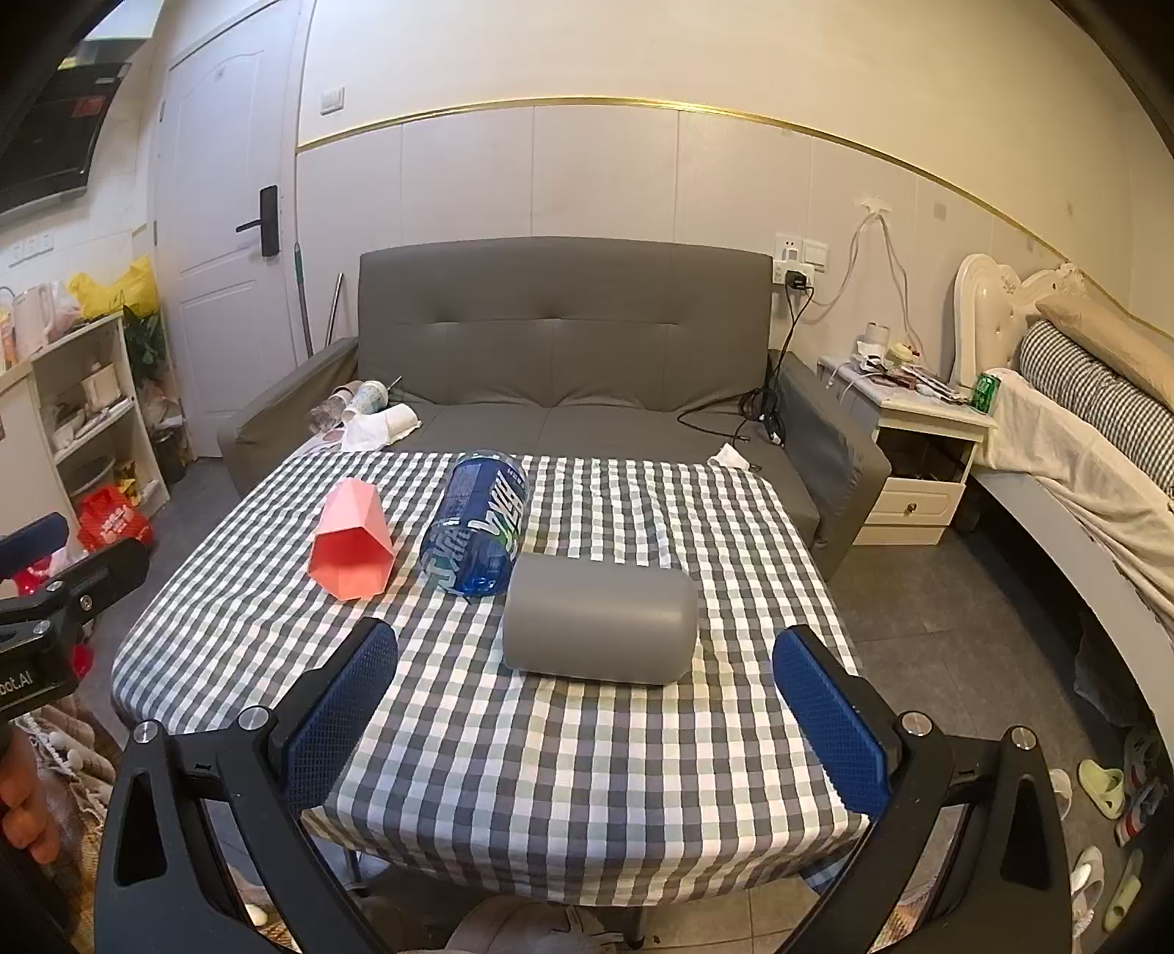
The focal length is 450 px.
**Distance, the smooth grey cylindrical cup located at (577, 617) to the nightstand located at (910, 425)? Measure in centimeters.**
around 111.3 cm

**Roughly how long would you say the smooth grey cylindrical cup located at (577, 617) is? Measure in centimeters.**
around 10.2 cm

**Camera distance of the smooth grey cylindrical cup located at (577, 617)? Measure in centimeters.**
around 22.7 cm

